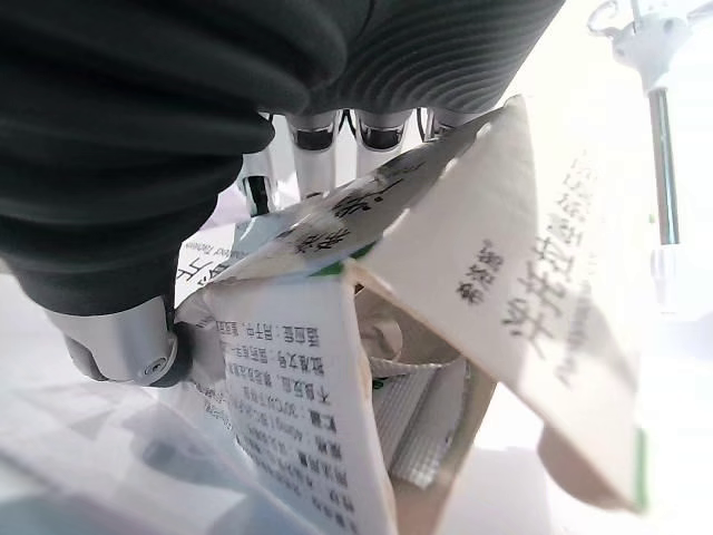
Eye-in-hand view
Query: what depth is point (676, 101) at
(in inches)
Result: 12.1
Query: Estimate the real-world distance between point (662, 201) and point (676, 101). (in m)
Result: 0.099
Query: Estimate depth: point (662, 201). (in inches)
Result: 11.5
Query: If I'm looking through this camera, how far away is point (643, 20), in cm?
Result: 31.7
